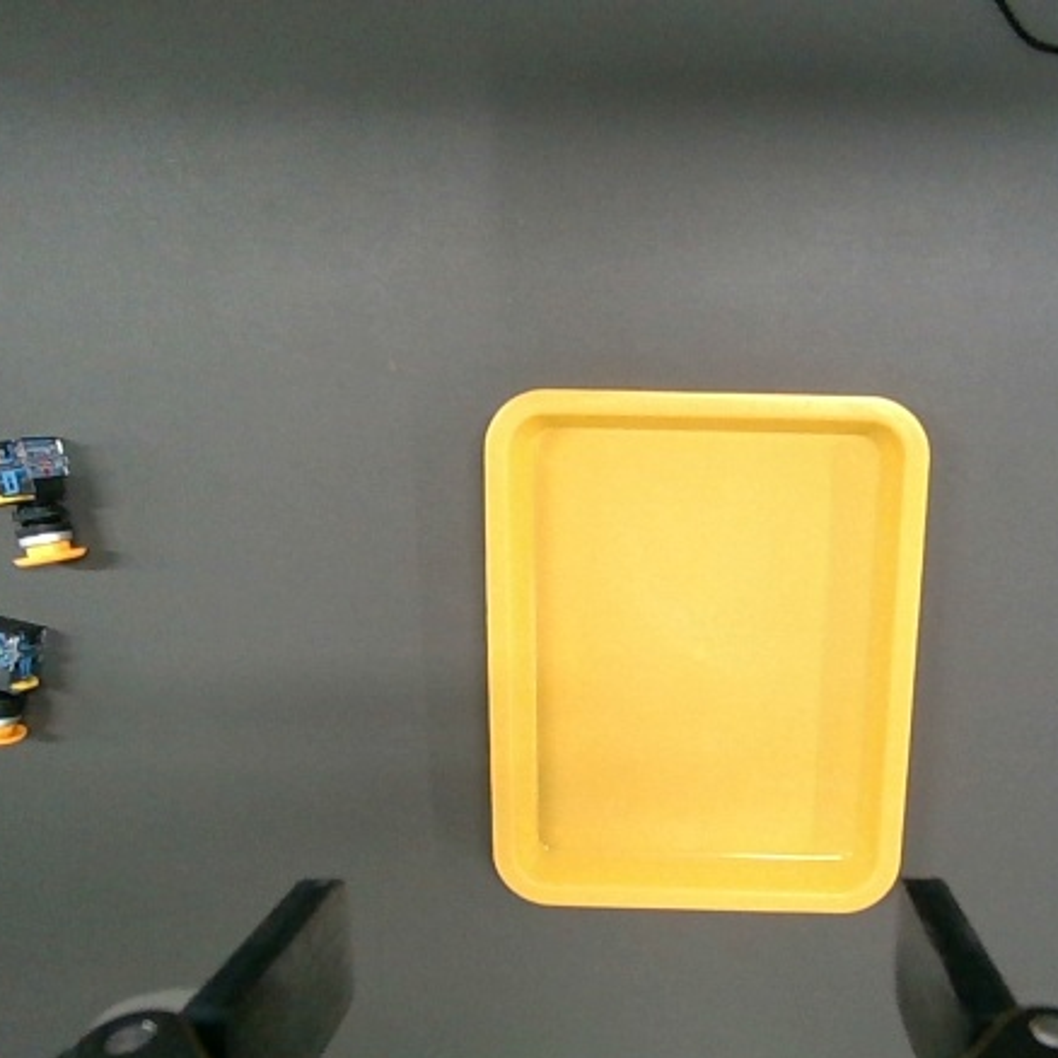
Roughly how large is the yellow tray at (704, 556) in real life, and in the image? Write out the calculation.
Physical span ~ 33.2 cm
Opposite edges: (695, 906), (709, 394)
Apparent span = sqrt((709 - 695)**2 + (906 - 394)**2) = 512 px
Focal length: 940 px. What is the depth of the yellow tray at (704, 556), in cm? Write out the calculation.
Depth = focal length * physical span / apparent span = 940 * 33.2 / 512 = 61.0 cm
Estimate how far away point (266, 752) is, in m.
0.634
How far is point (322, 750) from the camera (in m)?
0.632
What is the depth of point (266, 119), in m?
0.556
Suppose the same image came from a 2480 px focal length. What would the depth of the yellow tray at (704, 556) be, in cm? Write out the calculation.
Depth = focal length * physical span / apparent span = 2480 * 33.2 / 512 = 160.8 cm
